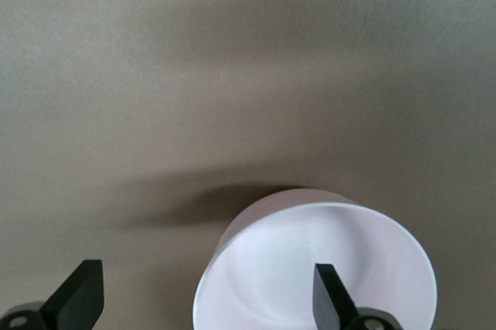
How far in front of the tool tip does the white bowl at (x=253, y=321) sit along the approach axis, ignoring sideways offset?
About 53 millimetres.
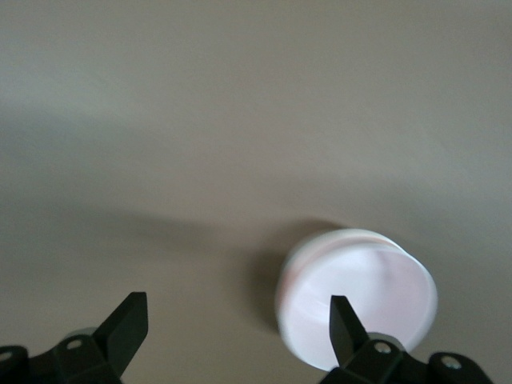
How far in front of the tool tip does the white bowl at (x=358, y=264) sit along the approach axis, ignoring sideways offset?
About 89 millimetres.
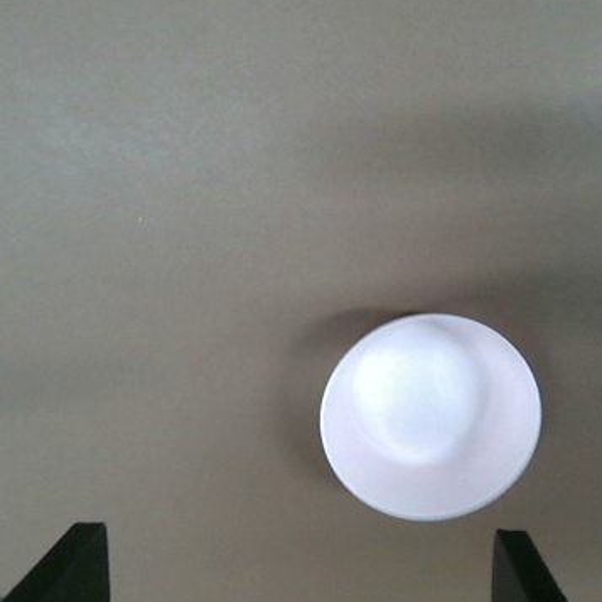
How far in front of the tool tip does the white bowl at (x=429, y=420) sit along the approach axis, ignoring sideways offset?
About 233 millimetres.
